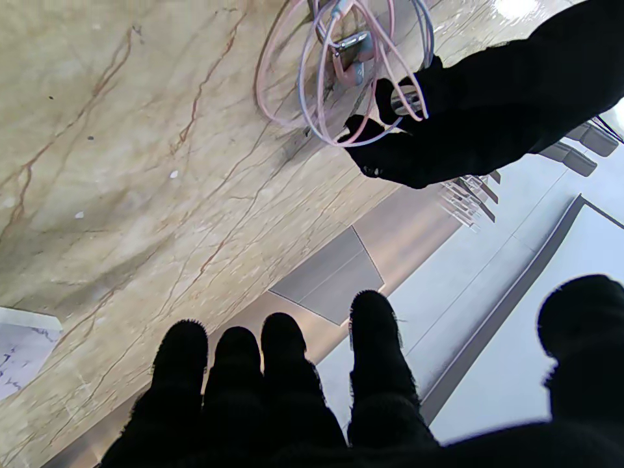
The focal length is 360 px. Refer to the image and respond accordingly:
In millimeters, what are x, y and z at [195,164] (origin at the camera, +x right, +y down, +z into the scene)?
(-66, -39, 196)

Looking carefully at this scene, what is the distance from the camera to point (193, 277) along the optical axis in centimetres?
30.3

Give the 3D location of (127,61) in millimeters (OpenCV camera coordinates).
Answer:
(-68, -63, 125)

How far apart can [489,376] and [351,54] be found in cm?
58.1

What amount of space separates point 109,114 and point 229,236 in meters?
0.170

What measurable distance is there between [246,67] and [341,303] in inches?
18.93

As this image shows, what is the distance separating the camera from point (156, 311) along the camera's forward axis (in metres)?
0.302

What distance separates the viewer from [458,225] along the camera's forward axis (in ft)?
2.519

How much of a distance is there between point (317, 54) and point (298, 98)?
0.092ft

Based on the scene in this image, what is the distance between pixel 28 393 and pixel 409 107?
0.328m

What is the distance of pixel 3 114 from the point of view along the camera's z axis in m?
0.107

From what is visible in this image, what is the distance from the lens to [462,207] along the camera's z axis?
2.656 feet

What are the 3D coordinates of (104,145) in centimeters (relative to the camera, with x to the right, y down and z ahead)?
(-8.7, -3.7, 14.3)

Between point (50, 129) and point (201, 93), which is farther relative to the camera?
point (201, 93)

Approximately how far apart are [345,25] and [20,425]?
38.2cm

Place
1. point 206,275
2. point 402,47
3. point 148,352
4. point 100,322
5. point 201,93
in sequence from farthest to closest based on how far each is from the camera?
1. point 148,352
2. point 206,275
3. point 402,47
4. point 100,322
5. point 201,93

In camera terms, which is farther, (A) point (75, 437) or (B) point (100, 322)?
(A) point (75, 437)

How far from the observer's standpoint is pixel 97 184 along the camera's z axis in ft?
0.508

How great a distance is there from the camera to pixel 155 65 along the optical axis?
5.30 inches

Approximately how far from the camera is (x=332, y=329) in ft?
1.888

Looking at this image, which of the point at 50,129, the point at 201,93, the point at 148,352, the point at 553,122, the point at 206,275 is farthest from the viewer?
the point at 148,352

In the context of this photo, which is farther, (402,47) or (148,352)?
(148,352)

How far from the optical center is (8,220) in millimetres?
135
